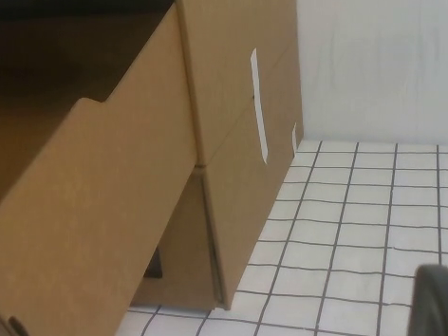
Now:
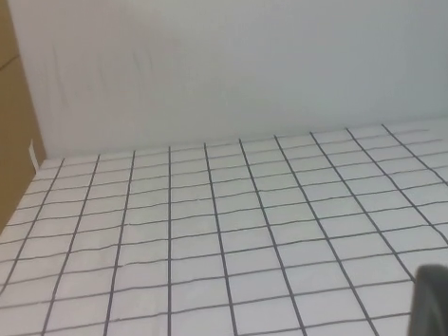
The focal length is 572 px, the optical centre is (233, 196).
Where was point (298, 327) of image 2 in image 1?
out of view
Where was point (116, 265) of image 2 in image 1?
[380, 301]
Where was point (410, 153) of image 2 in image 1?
out of view
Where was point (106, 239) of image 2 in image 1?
[368, 262]
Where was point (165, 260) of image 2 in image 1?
hidden
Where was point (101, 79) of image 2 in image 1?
[376, 66]
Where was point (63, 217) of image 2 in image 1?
[322, 221]
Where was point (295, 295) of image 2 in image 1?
out of view
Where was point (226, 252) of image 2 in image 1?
out of view
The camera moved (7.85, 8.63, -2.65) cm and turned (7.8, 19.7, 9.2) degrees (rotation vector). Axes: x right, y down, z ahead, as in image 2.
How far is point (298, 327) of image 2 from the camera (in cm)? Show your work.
Match in image 1: out of view, so can't triangulate
Estimated depth ≈ 40.7 cm
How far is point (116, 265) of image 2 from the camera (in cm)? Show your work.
Match in image 1: (380, 301)
Lens distortion: small
With the camera's turn undone = (380, 301) rotated by (-7.8, -19.7, -9.2) degrees = (203, 370)
Disparity in y = 370 - 265 = 105 px
Pixels from centre = 370 - 196 = 174 px
Depth = (focal length * move down - pixels from centre * move ahead) / disparity = (572 * 8.63 - 174 * (-2.65)) / 105 = (4936.36 - (-461.1)) / 105 = 5397.46 / 105 = 51.4 cm
